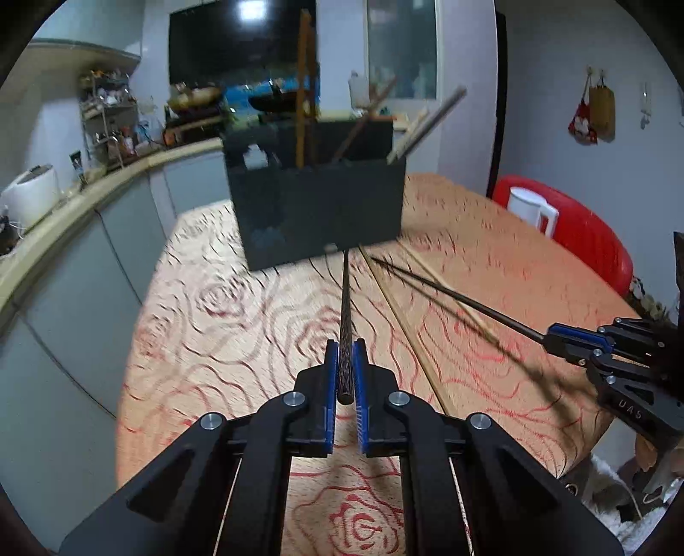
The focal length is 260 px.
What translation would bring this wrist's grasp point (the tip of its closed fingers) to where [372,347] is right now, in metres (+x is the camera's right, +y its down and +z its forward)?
(0.027, 0.019, 0.087)

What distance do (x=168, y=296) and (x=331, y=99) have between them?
1593mm

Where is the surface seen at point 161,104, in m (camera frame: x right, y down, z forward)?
(-1.081, -1.072, 1.022)

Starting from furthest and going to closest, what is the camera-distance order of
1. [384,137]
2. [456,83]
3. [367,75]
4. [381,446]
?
[367,75], [456,83], [384,137], [381,446]

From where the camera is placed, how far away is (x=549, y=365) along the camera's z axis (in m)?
0.184

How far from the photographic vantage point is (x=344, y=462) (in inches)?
5.61

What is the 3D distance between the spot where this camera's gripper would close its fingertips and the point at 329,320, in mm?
114

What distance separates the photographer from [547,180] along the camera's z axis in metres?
1.499

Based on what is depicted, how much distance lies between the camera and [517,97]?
4.624 feet

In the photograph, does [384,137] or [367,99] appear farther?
[367,99]

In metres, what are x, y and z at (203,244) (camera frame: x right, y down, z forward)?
(-0.218, -0.062, 0.373)

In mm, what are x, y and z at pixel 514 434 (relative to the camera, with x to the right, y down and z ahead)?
(129, 113, 141)

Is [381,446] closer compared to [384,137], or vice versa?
[381,446]

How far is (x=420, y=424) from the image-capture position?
67 mm

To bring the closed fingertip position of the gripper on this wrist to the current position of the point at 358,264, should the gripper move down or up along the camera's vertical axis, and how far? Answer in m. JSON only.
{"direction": "up", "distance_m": 0.058}

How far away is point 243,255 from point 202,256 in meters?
0.067

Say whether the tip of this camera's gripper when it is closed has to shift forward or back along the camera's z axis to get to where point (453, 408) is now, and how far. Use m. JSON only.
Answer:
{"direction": "forward", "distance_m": 0.037}

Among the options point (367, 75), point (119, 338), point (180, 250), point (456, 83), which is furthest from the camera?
point (367, 75)

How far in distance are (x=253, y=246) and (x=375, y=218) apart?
152 mm

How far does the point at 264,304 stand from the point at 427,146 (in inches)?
40.18

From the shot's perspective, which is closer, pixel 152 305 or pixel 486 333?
pixel 486 333

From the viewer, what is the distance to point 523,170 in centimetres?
170.9

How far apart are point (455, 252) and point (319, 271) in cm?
18.3

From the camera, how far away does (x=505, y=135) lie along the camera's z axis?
5.666 feet

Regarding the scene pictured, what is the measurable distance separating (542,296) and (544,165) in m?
2.071

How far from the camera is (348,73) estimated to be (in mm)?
1259

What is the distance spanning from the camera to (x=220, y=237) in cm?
38.7
